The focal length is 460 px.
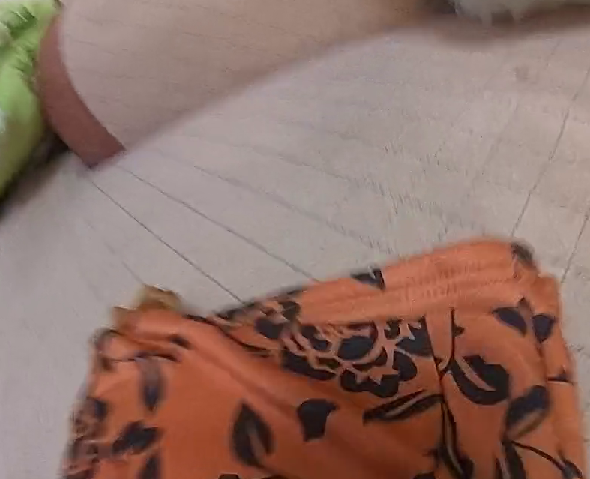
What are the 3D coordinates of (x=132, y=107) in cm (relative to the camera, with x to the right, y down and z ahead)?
(-20.2, -17.5, 54.4)

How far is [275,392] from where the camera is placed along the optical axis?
0.565 feet

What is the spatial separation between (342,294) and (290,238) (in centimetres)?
9.4

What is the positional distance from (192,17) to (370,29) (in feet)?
0.643

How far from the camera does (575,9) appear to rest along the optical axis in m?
0.328

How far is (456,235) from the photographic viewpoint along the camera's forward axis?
234 millimetres

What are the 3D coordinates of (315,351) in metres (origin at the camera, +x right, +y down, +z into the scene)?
(0.009, 0.046, 0.187)

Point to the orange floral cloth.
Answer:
[337, 435]

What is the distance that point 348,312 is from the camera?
0.638 feet

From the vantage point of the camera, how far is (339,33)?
0.463 meters

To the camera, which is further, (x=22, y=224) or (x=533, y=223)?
(x=22, y=224)

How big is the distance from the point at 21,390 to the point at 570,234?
0.423 meters

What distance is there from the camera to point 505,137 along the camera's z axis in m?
0.263

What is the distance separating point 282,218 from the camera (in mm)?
307

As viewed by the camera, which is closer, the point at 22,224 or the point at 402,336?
the point at 402,336

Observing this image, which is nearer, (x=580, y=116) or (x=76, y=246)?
(x=580, y=116)

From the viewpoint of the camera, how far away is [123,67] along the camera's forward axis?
0.520m

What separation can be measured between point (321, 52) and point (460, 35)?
0.153 m
